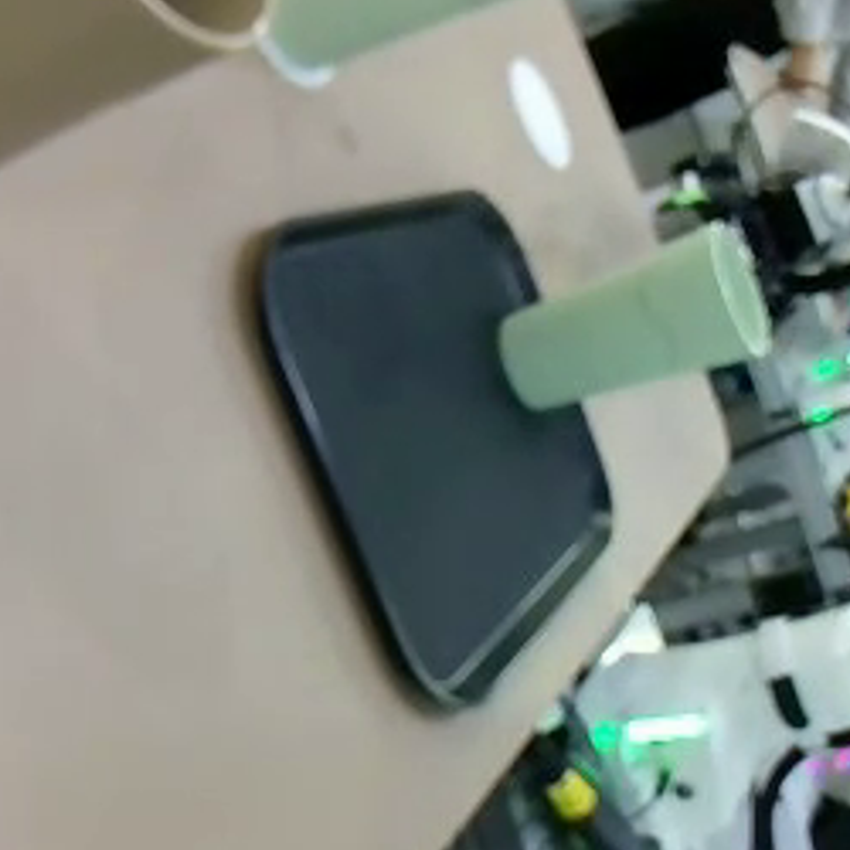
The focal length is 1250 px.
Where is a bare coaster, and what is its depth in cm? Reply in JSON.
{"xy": [545, 110], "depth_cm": 103.0}
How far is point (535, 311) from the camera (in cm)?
79.8
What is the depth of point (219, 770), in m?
0.47
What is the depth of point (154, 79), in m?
0.31
